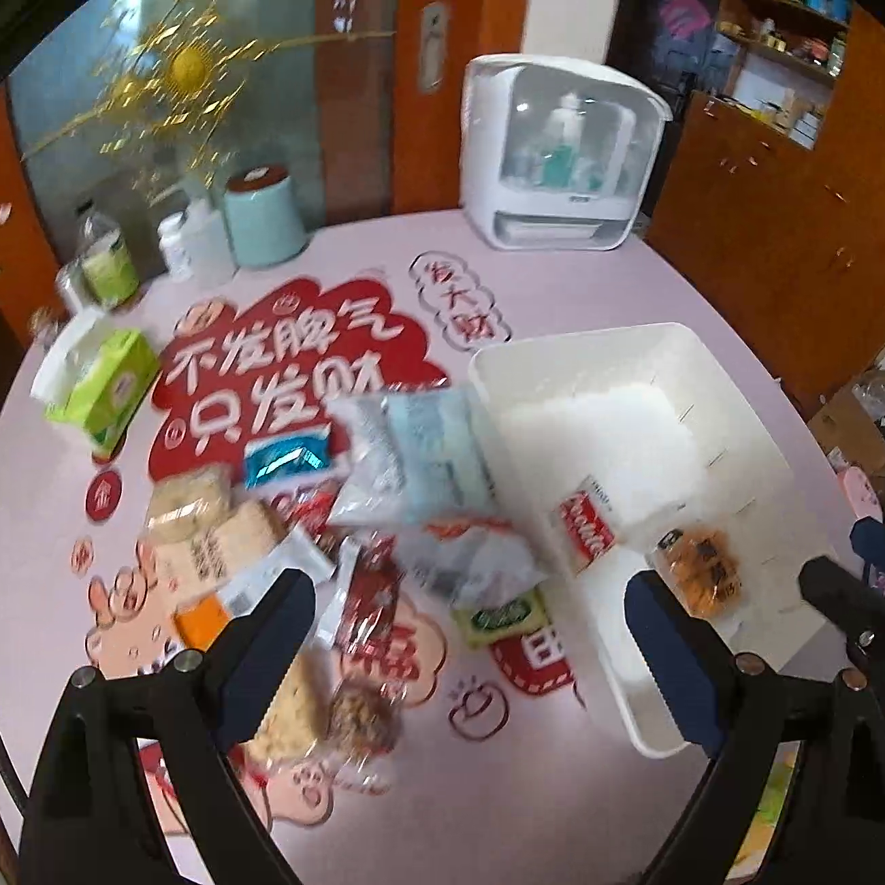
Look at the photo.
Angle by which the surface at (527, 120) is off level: 79°
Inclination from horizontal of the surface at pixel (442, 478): 30°
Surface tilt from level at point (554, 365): 85°
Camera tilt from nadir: 34°
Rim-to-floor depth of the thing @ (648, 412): 8.4 cm
